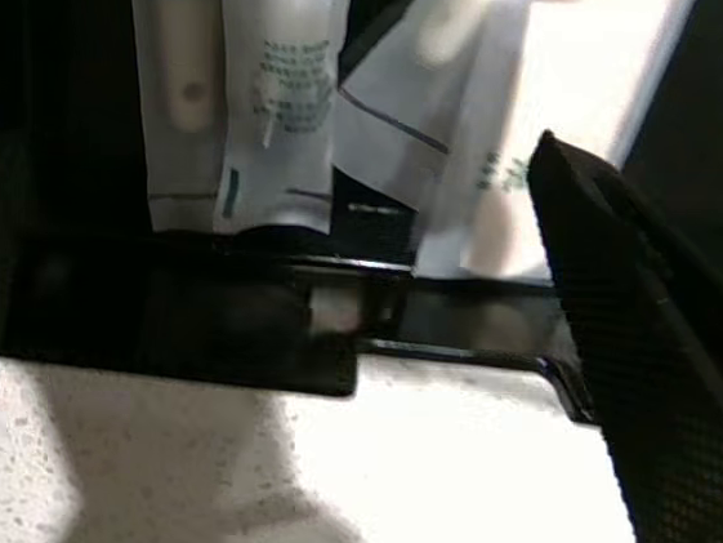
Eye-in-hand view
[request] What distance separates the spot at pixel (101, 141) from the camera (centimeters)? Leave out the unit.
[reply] 18.7
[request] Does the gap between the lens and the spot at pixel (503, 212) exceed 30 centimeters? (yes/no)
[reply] No
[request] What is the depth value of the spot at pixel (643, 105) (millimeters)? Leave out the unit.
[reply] 177
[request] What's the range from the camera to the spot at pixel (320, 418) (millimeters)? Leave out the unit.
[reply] 239
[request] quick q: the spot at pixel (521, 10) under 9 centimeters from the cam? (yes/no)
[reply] No
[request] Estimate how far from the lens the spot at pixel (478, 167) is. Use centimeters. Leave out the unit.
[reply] 17.8
